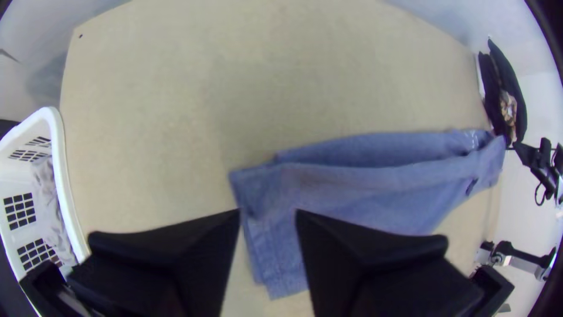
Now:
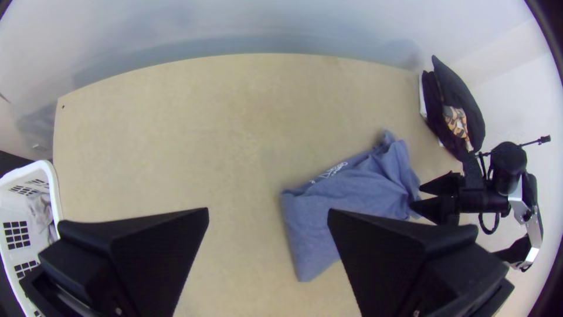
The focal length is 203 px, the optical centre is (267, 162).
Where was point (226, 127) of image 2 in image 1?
[324, 60]
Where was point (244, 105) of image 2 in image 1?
[342, 40]
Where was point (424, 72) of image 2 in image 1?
[480, 53]
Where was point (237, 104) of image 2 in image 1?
[334, 37]
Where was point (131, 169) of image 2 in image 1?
[181, 105]
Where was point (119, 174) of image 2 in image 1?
[160, 113]
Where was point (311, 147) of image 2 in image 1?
[408, 102]
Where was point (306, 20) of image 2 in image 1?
out of view
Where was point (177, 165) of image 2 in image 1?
[259, 101]
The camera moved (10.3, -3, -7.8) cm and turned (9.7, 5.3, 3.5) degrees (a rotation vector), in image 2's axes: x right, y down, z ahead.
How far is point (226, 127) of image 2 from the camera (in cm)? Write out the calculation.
In image 1: (324, 60)
Lens distortion: too large to triangulate
Depth ≈ 30.9 cm
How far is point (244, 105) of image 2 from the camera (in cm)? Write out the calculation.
In image 1: (342, 40)
Lens distortion: too large to triangulate
Depth ≈ 32.3 cm
